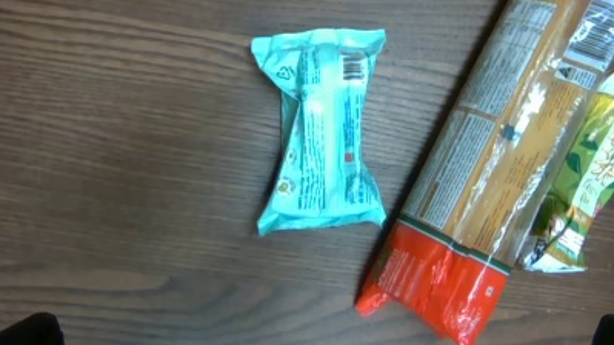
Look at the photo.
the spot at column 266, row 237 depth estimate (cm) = 33
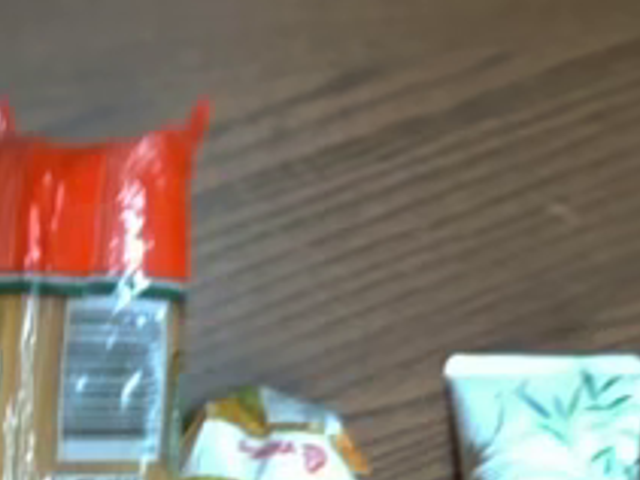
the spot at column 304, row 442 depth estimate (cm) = 30
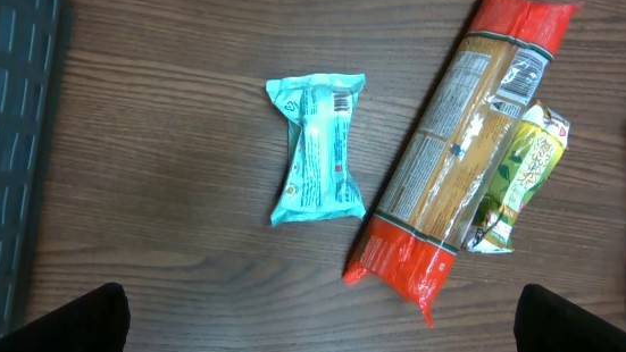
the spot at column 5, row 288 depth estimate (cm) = 28
